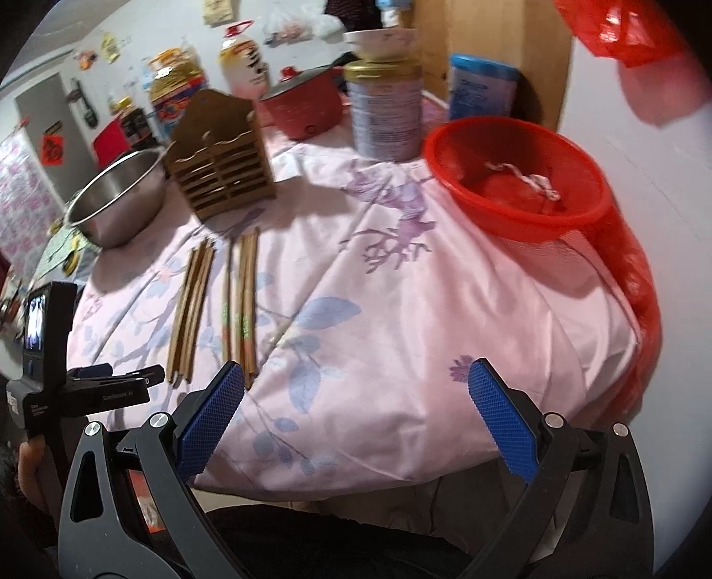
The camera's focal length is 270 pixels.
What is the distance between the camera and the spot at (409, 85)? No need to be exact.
13in.
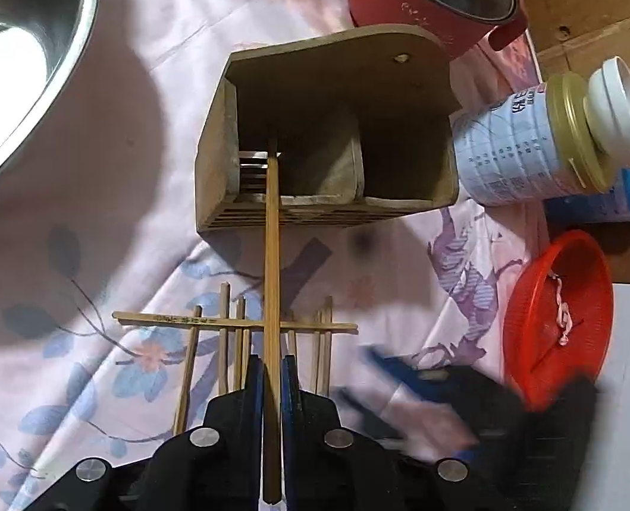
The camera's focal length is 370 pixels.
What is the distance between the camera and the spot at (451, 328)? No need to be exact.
16in.
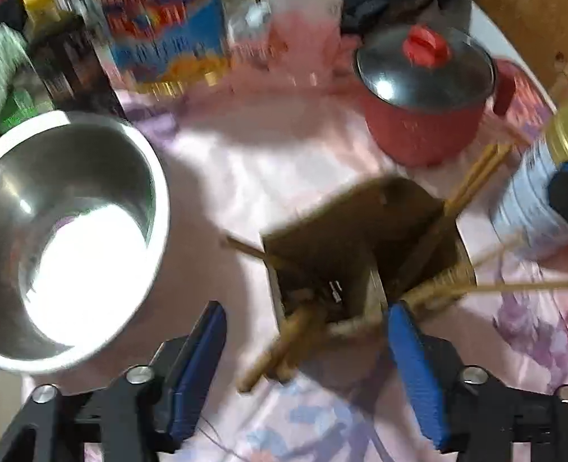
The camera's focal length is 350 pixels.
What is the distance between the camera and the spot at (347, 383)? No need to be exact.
12in.
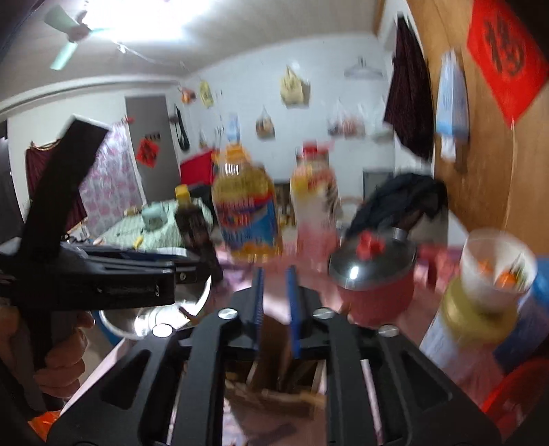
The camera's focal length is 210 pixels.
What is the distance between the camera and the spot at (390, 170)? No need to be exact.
83in.
